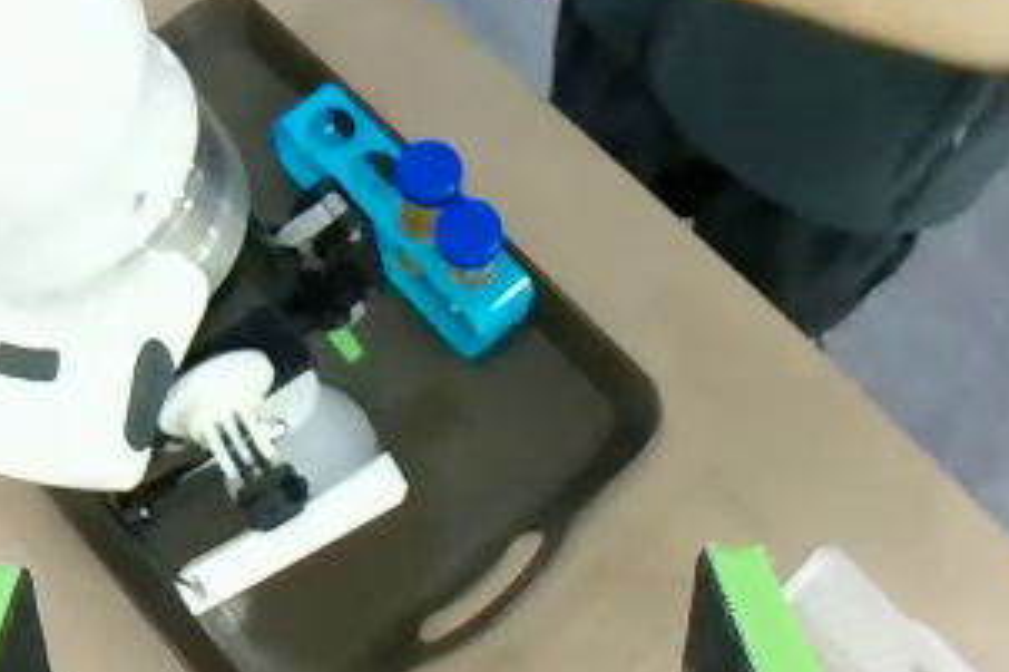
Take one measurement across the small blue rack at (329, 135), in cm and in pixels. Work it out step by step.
Real size: about 17.5 cm
Edge pixels: (291, 109), (511, 329)
Apparent size = sqrt((511 - 291)^2 + (329 - 109)^2) = 311 px
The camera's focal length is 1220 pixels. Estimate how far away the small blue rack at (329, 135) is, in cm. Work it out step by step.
Depth = focal length * real size / apparent size = 1220 * 17.5 / 311 = 68.6 cm
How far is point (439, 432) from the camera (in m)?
0.663
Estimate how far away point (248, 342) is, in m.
0.407
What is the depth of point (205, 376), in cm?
36.5
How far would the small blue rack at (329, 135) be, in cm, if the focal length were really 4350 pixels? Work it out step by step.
Depth = focal length * real size / apparent size = 4350 * 17.5 / 311 = 244.8 cm
